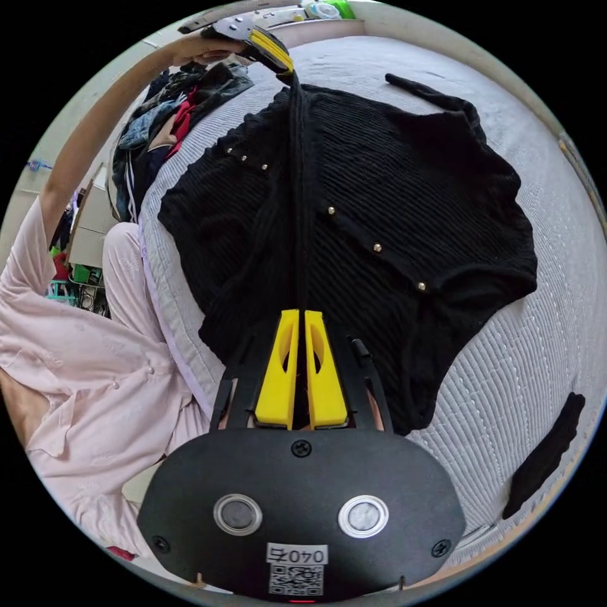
Query: Estimate the camera's range to the spot at pixel (407, 206). (in mm)
Result: 133
Query: How far is the spot at pixel (365, 171) from where the picture was taken? (in mm)
Result: 145
Query: i need the depth for the spot at pixel (356, 174)
(in mm)
Result: 148
Query: What depth would a depth sensor at the camera report for the spot at pixel (328, 172)? (in mm)
Result: 157
Query: Along the viewing direction, how far away is the spot at pixel (380, 190)? (in mm)
Result: 140
Query: Looking at this photo, what's the depth of the spot at pixel (323, 251)? (in mm)
Result: 152
